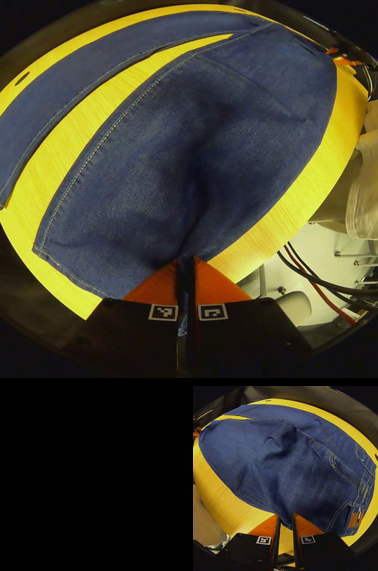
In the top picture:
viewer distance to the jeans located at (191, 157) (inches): 5
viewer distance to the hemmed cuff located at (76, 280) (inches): 5
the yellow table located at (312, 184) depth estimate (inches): 5
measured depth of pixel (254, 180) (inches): 5
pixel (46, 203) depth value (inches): 5
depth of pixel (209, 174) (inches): 5
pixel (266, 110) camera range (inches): 5
